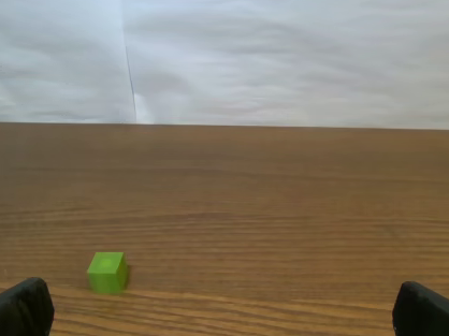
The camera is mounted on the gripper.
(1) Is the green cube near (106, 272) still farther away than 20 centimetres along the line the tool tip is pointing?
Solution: No.
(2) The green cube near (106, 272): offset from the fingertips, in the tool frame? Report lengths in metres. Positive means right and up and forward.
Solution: [-0.102, -0.133, 0.161]
